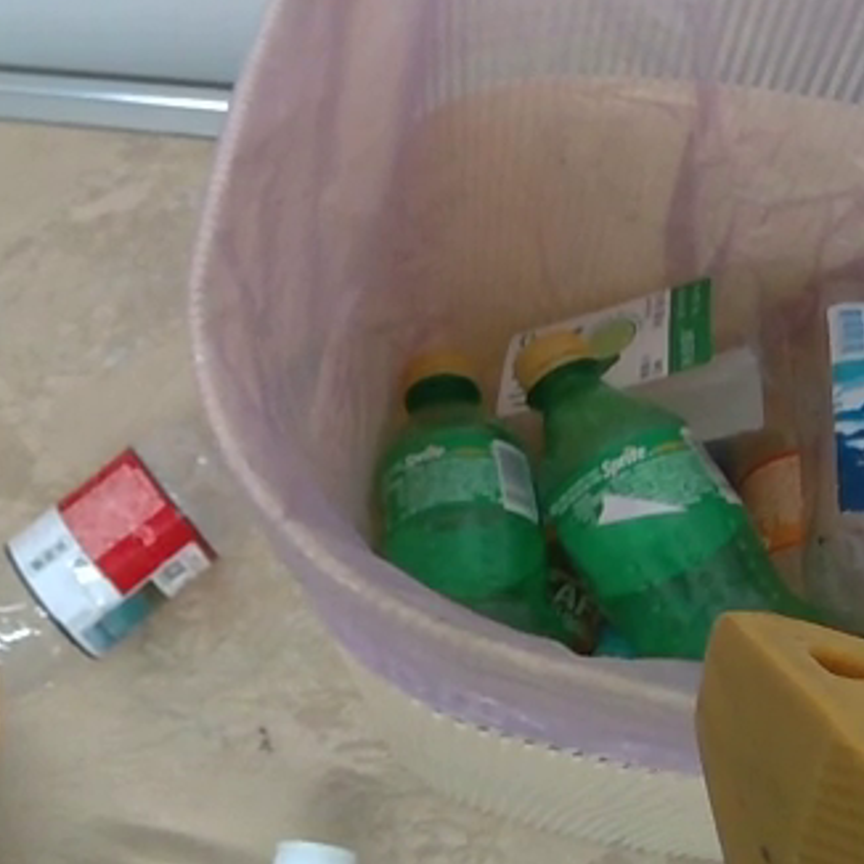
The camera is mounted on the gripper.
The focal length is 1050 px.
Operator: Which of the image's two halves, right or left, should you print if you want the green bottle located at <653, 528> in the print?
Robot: right
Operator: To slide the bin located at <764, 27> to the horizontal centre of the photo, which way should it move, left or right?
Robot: left
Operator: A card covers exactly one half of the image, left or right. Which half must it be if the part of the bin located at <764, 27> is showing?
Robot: left
